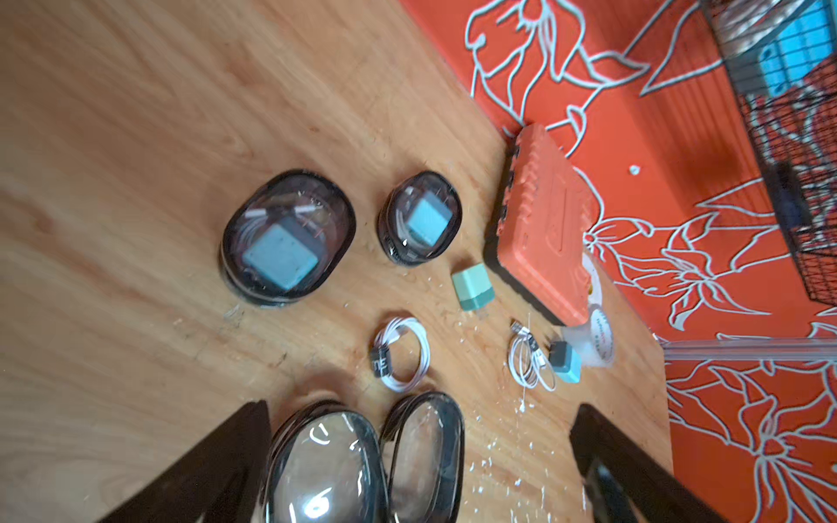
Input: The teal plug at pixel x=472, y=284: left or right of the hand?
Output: right
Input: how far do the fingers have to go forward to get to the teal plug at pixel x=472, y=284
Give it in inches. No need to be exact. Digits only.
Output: 9
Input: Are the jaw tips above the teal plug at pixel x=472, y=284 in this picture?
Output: no
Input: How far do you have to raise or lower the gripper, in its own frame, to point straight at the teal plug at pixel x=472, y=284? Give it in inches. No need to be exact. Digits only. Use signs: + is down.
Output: 4
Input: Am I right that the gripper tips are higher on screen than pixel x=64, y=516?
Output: yes
